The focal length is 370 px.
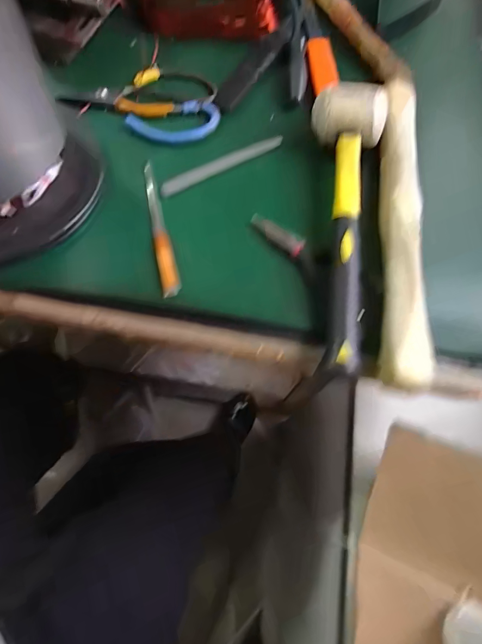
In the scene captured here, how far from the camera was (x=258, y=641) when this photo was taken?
0.86 metres

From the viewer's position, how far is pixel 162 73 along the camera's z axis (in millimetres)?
424

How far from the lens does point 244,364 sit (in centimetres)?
111.1

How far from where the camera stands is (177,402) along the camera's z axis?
3.412 ft

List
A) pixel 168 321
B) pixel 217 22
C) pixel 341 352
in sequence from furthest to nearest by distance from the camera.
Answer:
pixel 217 22, pixel 168 321, pixel 341 352

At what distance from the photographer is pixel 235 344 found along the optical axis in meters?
0.30

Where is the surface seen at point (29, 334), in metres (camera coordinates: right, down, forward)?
(-0.646, 0.037, 1.126)

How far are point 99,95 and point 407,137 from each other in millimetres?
317

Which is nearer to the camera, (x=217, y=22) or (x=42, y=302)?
(x=42, y=302)

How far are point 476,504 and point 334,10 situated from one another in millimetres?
612

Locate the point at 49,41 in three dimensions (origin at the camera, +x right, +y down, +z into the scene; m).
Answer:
(-0.212, -0.310, 0.409)

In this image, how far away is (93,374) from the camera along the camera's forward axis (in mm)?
1038

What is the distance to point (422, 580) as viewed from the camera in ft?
1.18

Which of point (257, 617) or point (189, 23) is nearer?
point (189, 23)

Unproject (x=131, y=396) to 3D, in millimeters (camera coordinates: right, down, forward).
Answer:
(-308, 210, 1043)

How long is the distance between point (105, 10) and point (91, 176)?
217mm

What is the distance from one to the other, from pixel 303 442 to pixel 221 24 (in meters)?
0.83

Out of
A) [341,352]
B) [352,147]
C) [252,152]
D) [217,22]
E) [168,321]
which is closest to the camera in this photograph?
[341,352]

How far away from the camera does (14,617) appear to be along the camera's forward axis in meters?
0.35

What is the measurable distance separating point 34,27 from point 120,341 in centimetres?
78.1

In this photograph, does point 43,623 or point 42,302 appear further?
point 43,623

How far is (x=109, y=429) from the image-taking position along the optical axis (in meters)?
1.02

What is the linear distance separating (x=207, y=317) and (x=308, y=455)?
2.320 ft
